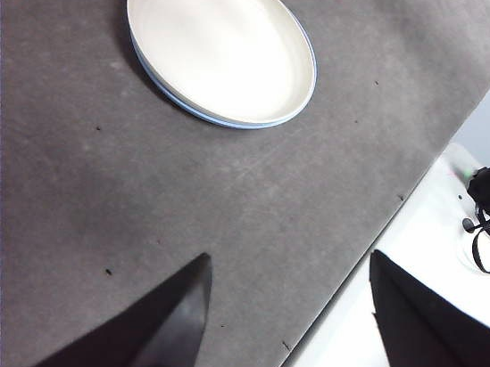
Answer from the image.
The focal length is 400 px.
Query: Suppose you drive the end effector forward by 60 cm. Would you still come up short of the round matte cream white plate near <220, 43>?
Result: No.
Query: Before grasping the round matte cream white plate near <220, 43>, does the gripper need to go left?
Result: Yes.
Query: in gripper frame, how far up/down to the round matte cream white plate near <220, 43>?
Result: 4.2 cm up.
